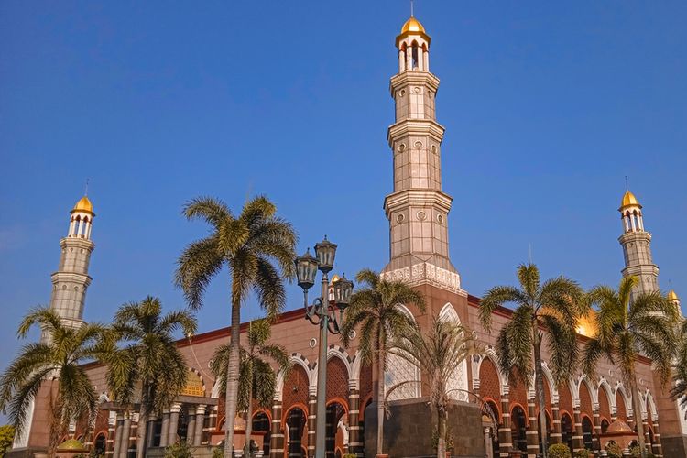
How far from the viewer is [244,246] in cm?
2667

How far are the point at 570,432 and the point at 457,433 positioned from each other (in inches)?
816

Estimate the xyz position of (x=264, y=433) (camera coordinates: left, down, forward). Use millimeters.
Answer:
(5170, 13359, 44969)

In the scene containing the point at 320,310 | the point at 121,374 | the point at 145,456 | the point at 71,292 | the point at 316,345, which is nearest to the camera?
the point at 320,310

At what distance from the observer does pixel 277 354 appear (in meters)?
36.8

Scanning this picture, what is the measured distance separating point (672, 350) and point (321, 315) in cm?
2140

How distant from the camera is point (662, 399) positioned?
61.9 metres

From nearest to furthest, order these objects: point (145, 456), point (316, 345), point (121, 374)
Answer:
point (121, 374)
point (145, 456)
point (316, 345)

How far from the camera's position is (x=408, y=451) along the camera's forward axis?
33.6 meters

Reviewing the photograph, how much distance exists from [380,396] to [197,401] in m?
16.4

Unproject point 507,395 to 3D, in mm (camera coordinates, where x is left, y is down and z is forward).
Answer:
(-10069, 10238, 42438)

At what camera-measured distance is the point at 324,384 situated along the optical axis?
16641mm

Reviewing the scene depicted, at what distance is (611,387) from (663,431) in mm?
10898

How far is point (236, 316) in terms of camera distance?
86.6ft

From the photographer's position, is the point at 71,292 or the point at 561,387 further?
the point at 71,292

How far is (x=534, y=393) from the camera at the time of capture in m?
44.7

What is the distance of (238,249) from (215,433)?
2131 centimetres

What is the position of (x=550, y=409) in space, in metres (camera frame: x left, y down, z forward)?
(-13.95, 12.17, 46.34)

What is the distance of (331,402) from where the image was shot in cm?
4119

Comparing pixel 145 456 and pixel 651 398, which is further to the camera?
pixel 651 398

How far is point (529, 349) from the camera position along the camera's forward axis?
1208 inches

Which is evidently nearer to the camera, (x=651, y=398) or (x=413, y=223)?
(x=413, y=223)

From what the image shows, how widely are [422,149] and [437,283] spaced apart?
28.2ft
